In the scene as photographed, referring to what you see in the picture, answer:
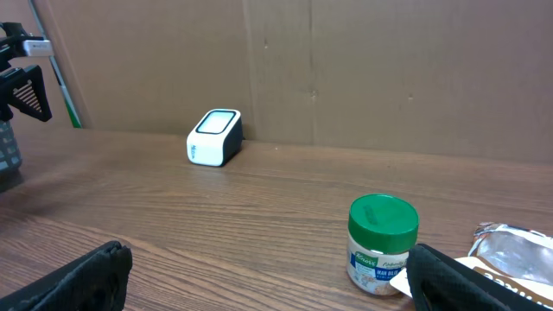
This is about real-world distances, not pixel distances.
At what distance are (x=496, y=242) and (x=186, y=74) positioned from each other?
0.684 meters

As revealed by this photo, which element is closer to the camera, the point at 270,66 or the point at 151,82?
the point at 270,66

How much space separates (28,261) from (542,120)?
0.822m

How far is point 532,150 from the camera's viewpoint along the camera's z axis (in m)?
0.503

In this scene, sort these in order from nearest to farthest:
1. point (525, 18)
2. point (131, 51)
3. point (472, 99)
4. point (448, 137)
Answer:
point (525, 18), point (472, 99), point (448, 137), point (131, 51)

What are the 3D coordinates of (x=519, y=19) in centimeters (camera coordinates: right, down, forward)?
(38.6, -21.2, 43.7)

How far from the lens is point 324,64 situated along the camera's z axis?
0.572 meters

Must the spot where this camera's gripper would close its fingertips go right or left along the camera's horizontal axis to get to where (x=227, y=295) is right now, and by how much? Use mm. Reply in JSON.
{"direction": "left", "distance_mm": 50}

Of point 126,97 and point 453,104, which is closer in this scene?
point 453,104

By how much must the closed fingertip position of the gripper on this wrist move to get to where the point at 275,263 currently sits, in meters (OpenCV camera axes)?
(0.002, 0.096, 0.241)

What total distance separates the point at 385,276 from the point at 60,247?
0.425 metres

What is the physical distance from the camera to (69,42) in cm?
82.1

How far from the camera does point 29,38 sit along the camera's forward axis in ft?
1.373

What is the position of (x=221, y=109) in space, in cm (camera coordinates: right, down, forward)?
(-12.0, -10.4, 64.6)

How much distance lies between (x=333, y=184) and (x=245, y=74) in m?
0.328

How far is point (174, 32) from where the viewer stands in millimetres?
670

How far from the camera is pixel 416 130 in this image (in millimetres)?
560

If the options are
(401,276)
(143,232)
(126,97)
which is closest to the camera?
(401,276)

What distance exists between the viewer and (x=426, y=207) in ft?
1.350

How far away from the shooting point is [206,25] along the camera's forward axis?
0.631 metres

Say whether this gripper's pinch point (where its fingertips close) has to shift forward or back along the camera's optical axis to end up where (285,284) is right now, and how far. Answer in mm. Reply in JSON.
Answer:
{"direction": "forward", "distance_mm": 212}

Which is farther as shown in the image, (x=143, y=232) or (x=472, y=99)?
(x=472, y=99)

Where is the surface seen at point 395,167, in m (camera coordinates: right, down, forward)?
(0.230, 0.024, 0.531)

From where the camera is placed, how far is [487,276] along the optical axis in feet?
0.739

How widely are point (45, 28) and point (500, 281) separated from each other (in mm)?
1163

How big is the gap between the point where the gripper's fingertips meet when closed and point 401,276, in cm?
21.2

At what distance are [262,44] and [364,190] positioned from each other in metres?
0.370
